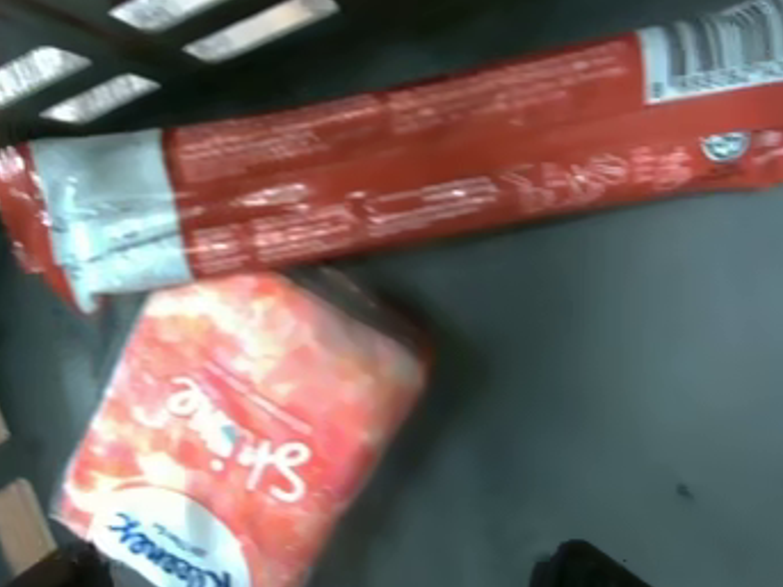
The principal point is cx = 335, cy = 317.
Operator: quick one: x, y, z of the red tissue pack from the camera in inches? axes x forward, y left, z up.
Robot: (5.6, 0.6, -0.9)
Operator: in camera coordinates (x forward, y left, z up), what is the position of the long red wrapper? use inches.
Robot: (5.0, -0.8, 1.3)
